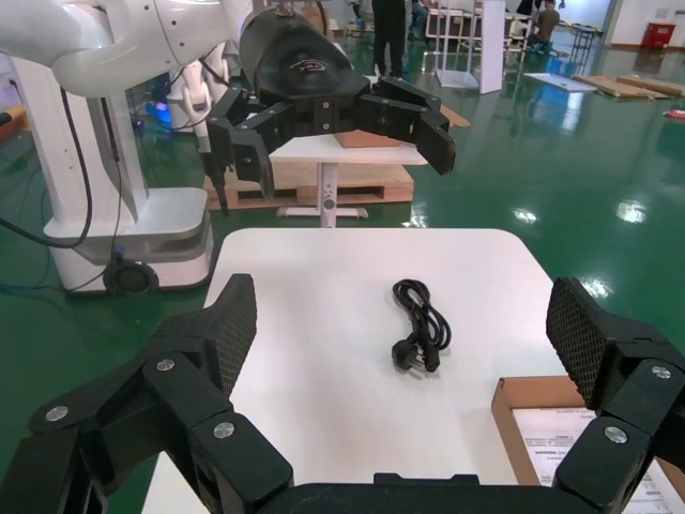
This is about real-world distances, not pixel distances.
Distance from point <444, 335> to point <493, 479>?
Answer:
0.21 m.
Now determine: point <444, 335> or point <546, 170>, which is farther from the camera?
Answer:
Point <546, 170>.
Camera-to-point <561, 270> range?
Answer:
2.22 m.
